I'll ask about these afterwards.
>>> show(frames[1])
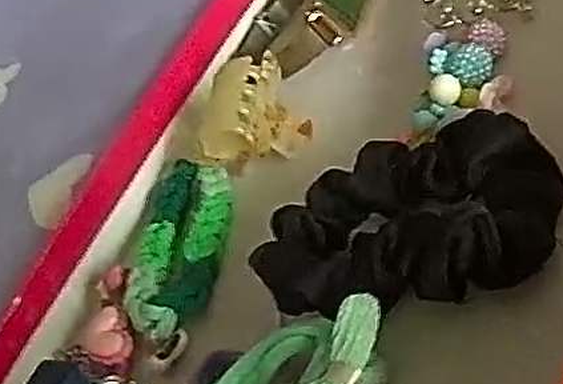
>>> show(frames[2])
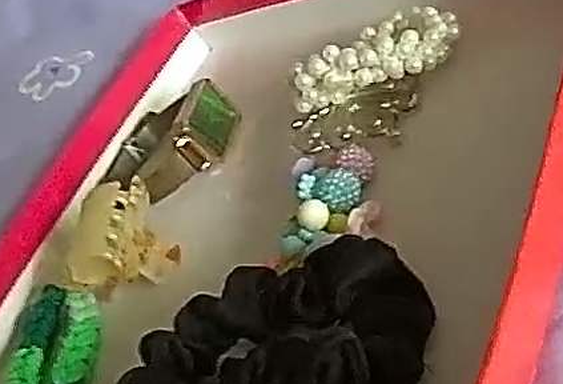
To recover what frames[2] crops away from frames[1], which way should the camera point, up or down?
down
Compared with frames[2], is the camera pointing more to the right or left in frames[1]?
left
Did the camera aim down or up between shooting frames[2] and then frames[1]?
down
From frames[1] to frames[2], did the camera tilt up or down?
up
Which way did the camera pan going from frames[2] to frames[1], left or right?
left
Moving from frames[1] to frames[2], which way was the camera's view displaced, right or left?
right
